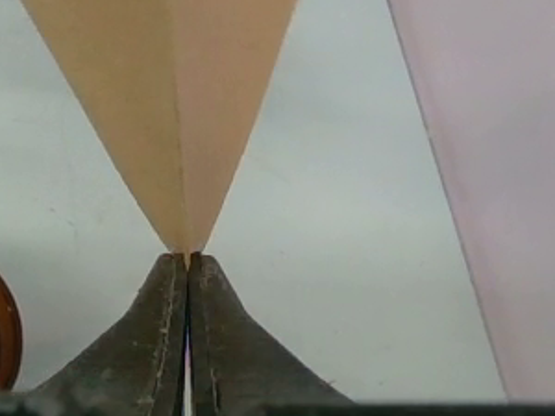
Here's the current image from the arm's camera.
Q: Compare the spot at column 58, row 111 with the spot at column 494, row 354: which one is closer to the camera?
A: spot at column 58, row 111
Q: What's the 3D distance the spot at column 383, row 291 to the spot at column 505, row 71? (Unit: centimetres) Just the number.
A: 24.6
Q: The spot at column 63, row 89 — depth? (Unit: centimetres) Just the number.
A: 60.5
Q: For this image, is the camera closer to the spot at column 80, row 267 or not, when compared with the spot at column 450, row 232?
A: yep
